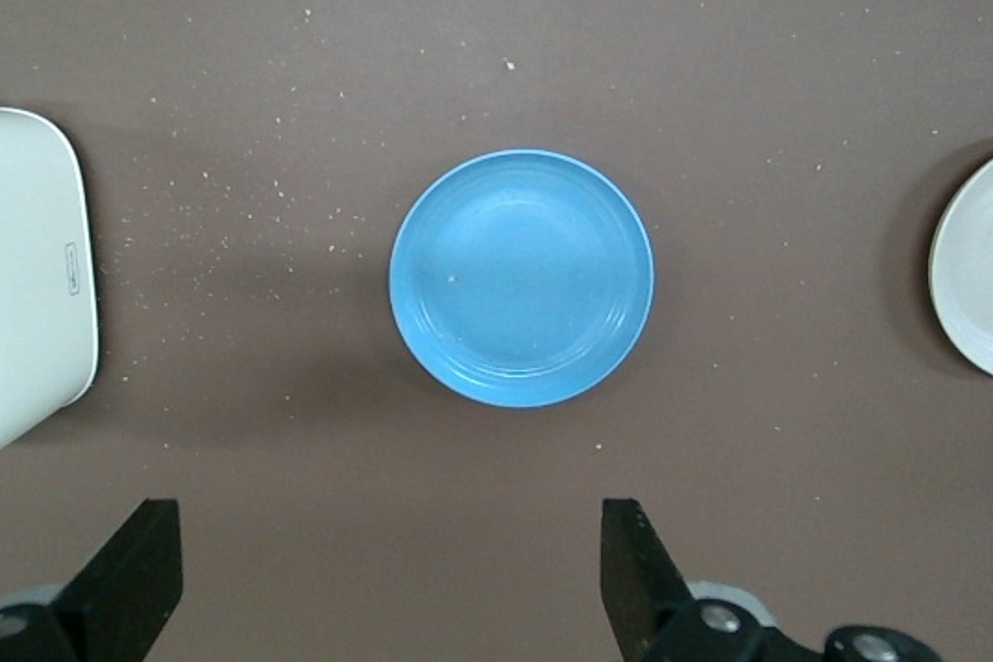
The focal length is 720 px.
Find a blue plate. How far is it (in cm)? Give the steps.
Position in the image: (520, 256)
Endpoints: (391, 278), (651, 278)
Size in the image = 651 − 391 = 260 px
Physical size ≈ 19.7 cm
Distance = focal length × physical size / size in the image = 720 × 19.7 / 260 = 54.6 cm
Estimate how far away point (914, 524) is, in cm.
59.7
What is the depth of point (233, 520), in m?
0.594
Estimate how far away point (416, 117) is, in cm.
54.2
